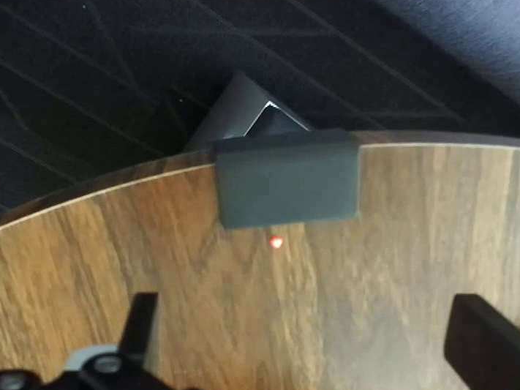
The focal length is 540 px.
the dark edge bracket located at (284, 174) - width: 3.2 cm
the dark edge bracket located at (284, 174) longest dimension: 5.0 cm
